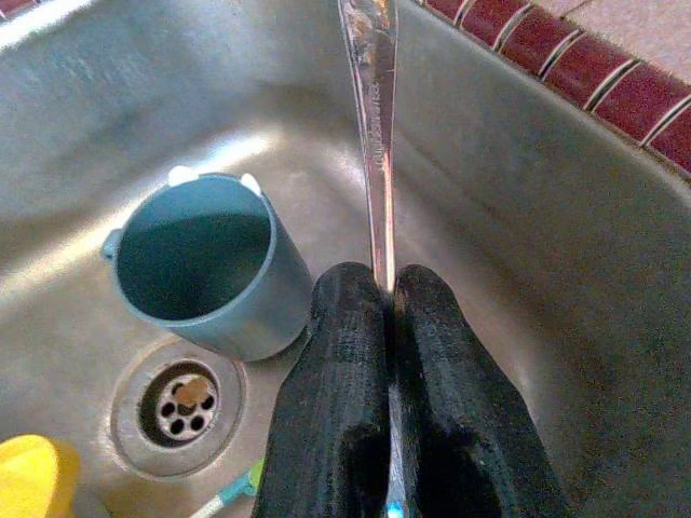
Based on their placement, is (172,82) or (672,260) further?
(172,82)

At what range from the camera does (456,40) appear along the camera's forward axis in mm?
168

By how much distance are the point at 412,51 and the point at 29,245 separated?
0.892ft

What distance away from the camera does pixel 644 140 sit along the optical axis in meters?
0.128

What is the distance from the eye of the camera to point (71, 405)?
27.6 centimetres

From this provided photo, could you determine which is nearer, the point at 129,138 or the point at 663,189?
the point at 663,189

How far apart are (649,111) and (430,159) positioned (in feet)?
0.381

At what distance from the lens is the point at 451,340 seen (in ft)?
0.223

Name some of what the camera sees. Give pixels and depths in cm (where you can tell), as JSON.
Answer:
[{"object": "thin metal utensil handle", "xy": [374, 131], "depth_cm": 9.6}, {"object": "teal cup", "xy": [201, 264]}]

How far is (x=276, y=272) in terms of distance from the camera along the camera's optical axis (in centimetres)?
19.7

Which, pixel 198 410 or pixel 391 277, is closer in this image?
pixel 391 277

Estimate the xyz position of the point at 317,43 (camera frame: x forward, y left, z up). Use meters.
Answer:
(0.252, 0.018, 0.124)

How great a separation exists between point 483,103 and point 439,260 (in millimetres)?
108

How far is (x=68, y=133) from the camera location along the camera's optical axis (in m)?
0.250

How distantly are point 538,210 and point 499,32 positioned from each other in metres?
0.071

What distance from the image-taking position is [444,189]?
0.784 ft

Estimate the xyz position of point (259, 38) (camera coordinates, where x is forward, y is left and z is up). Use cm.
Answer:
(25.8, 5.4, 13.0)

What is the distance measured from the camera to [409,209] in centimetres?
27.5
